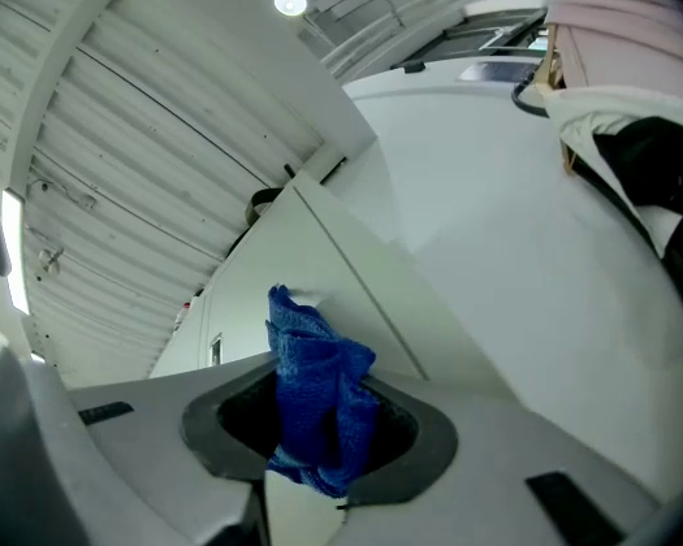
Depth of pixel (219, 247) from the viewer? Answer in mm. 1385 mm
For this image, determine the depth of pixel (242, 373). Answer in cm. 8 cm
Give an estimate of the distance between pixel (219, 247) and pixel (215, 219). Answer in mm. 249 mm
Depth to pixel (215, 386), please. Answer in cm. 6 cm
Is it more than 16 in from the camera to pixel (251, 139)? yes
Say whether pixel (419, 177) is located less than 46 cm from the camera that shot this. no
